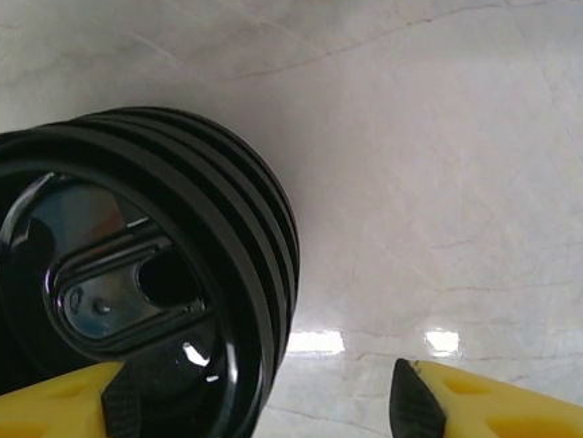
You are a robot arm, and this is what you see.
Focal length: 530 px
How far are the gripper fingertips from the top lid @ (101, 296)? Roughly is fine. Reply in plain English.

About 53 mm straight-line.

